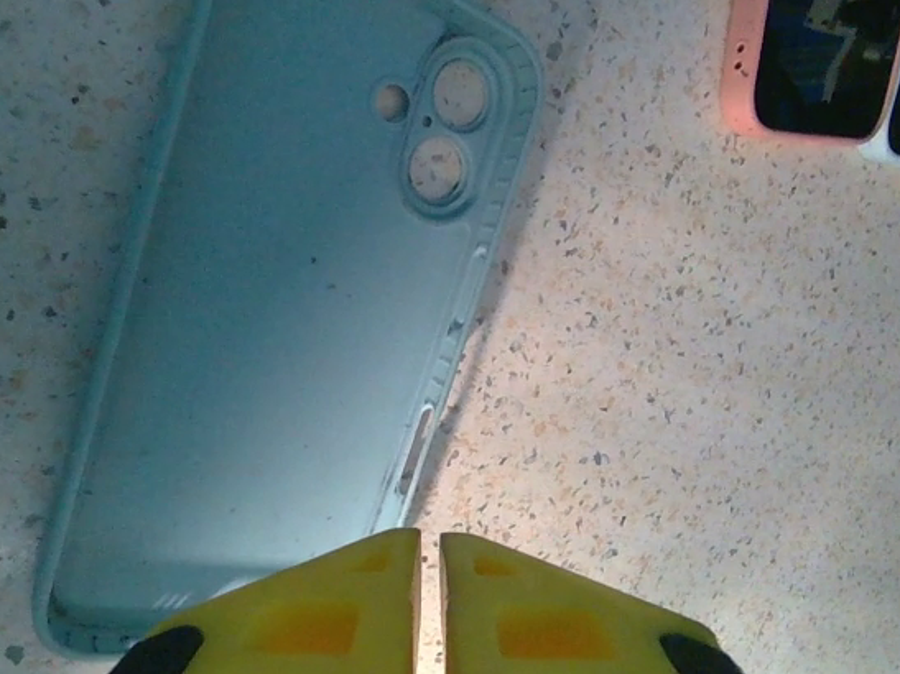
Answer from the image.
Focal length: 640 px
> Which way should I jog the tool to line it up with the phone case located at (343,138), left or right?
Left, I think.
> To aim the TCP right at the phone case located at (343,138), is that up or down in the image?
Should be up.
> How far must I push the gripper forward so the fingertips line up with the phone case located at (343,138)? Roughly is fine.
It's 7 cm.
